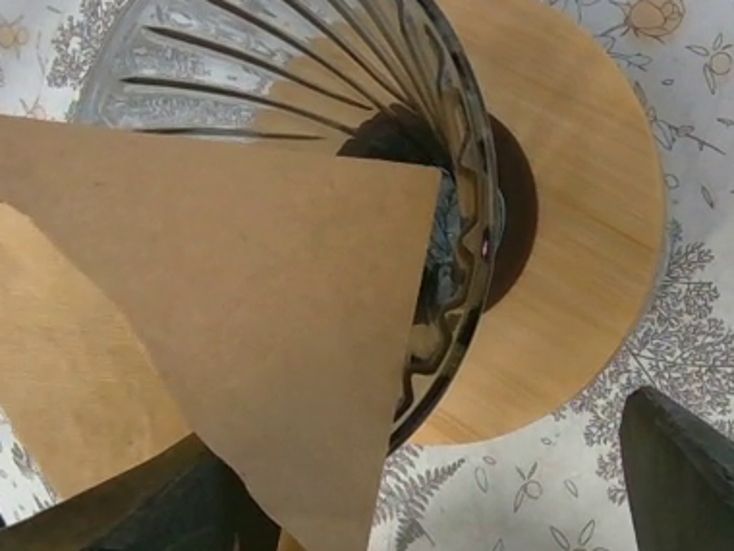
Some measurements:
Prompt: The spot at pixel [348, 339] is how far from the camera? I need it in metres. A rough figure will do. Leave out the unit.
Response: 0.12

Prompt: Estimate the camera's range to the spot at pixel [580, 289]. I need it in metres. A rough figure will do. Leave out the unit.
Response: 0.20

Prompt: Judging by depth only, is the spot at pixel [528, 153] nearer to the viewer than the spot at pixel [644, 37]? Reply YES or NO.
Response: YES.

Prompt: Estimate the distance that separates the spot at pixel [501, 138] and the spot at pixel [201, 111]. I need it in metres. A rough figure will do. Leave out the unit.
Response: 0.07

